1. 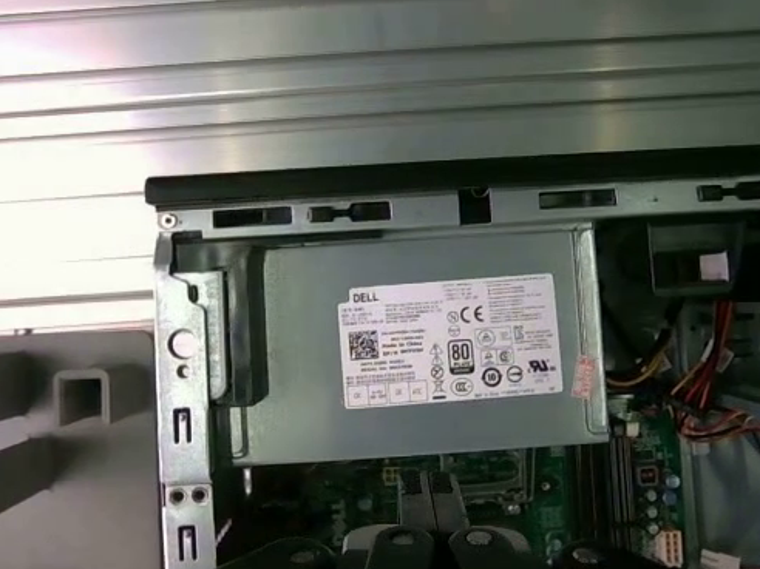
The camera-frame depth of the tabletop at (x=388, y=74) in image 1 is 38.5 centimetres.
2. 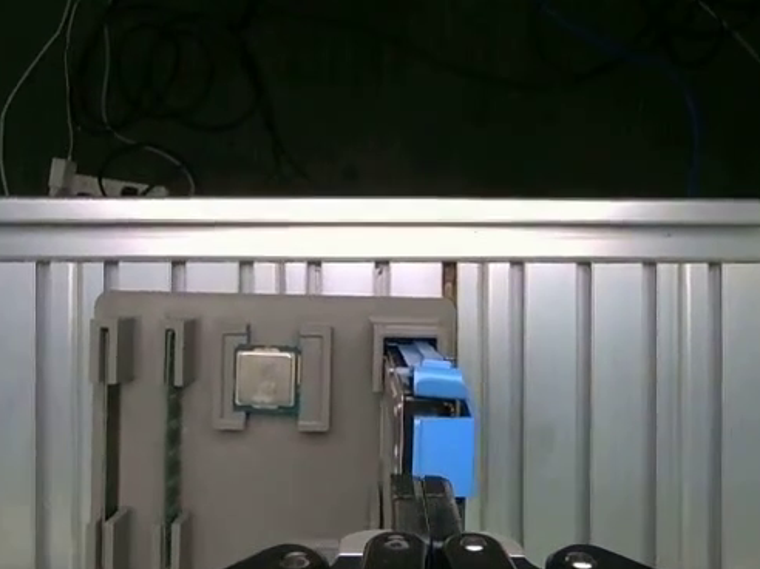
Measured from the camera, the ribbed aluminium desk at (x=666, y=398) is 36.3 centimetres away.
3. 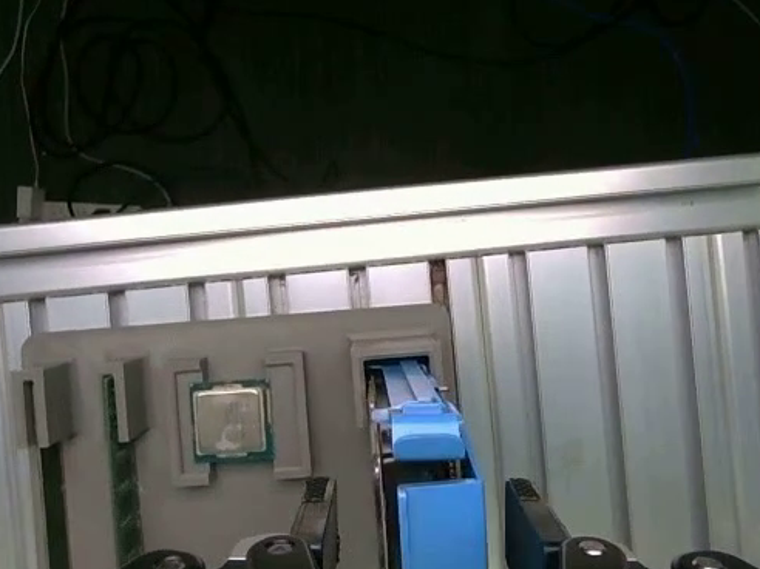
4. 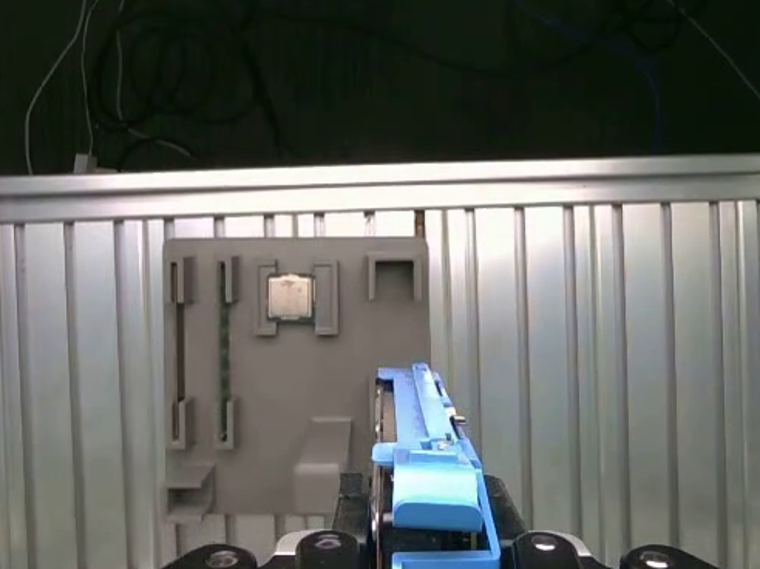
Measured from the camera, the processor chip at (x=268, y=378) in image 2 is 33.8 centimetres away.
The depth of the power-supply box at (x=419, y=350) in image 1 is 21.6 centimetres.
